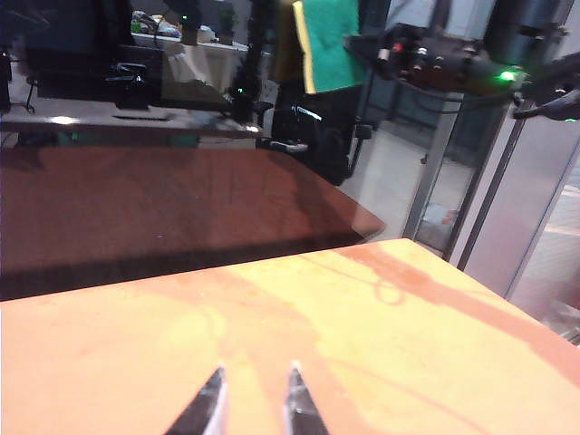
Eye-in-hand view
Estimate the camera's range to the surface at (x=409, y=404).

About 16.6 inches.

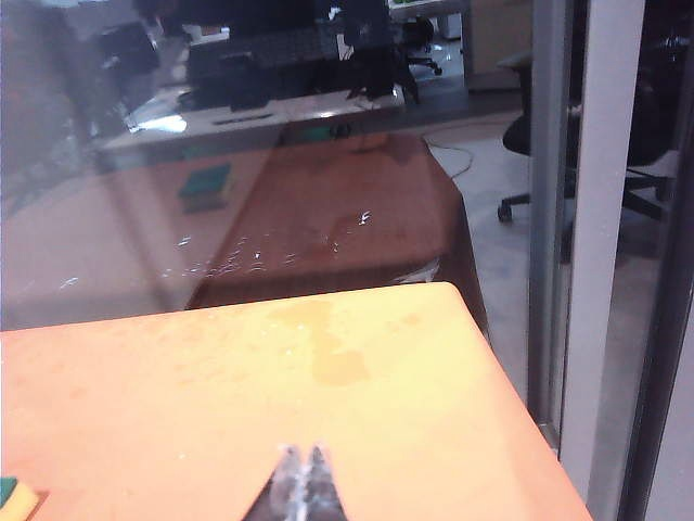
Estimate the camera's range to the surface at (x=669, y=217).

About 17.7 inches.

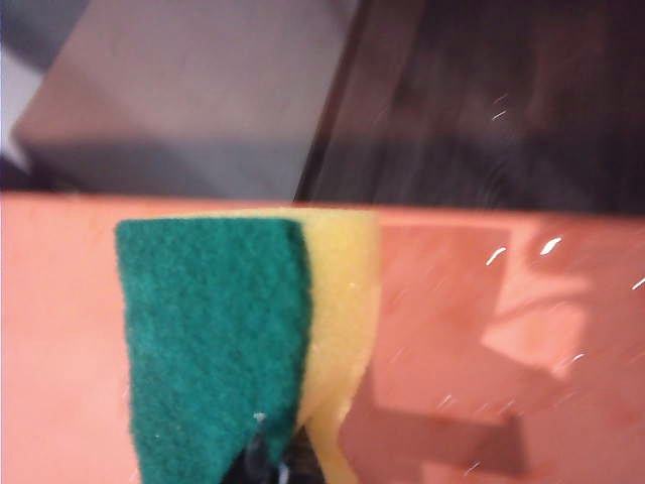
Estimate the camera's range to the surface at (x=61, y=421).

About 10.9 inches.

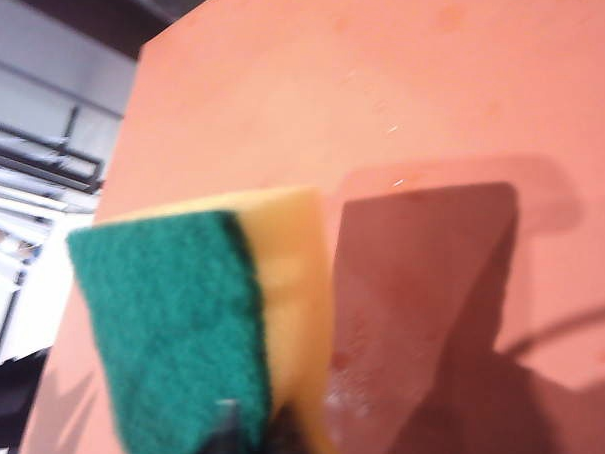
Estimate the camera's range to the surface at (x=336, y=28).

About 9.5 inches.

